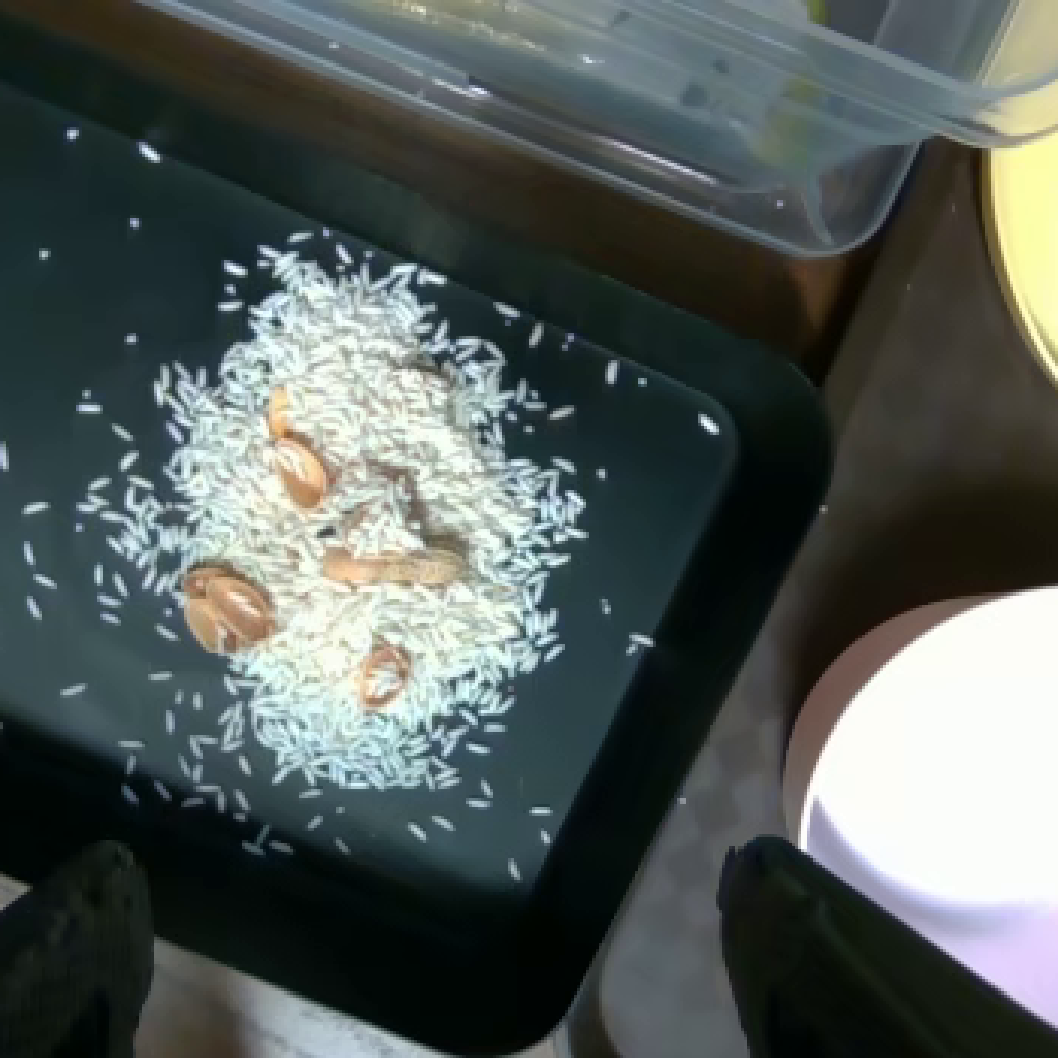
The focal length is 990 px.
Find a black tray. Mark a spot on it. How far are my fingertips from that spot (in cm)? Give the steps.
Where the fingertips would meet: pixel (417, 894), depth ≈ 9.5 cm
Black tray: pixel (397, 932), depth ≈ 27.7 cm
Ahead = object depth − fingertip depth = 27.7 − 9.5 = 18.2 cm
Right of the fingertips ≈ -0.7 cm
Down from the fingertips ≈ 7.5 cm
Distance = √(ahead² + right² + down²) = √(18.2² + (-0.7)² + 7.5²) = 19.7 cm
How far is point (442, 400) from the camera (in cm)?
25.6
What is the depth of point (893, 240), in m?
0.254
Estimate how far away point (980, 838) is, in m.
0.275
